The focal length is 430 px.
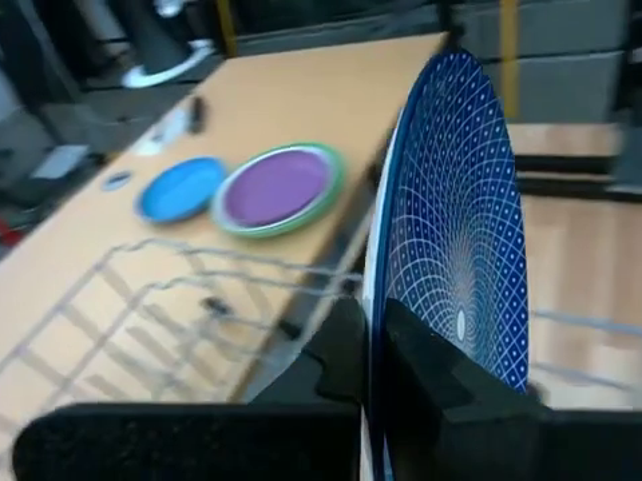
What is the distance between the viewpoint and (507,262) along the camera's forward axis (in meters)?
0.20

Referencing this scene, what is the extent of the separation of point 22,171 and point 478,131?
3.60 meters

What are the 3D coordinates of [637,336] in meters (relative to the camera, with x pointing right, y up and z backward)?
(0.324, -0.098, -0.441)

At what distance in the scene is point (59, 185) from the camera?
2793 mm

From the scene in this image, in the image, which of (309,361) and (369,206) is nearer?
(309,361)

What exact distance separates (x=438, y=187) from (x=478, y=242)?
4.3cm

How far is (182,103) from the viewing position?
1.27 meters

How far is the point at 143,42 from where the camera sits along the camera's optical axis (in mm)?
1866

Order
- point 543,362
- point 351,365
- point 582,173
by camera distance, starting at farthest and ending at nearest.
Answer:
point 582,173 → point 543,362 → point 351,365

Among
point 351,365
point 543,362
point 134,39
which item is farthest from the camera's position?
point 134,39

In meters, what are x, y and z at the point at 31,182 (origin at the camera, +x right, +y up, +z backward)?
(-1.939, 0.390, -2.852)

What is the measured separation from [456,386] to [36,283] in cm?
94.3

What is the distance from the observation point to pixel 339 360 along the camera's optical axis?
2.81 inches

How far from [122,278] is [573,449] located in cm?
80.9

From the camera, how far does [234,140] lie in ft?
3.34

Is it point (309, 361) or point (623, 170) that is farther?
point (623, 170)

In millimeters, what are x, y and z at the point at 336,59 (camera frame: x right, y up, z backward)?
(42, 500, -1196)

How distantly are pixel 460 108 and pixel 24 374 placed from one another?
29.14 inches

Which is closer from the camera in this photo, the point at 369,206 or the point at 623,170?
the point at 623,170

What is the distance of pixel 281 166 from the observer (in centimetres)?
81.7

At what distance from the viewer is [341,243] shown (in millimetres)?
696

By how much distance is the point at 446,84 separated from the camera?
0.15 meters

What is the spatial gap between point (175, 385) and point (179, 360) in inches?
1.44
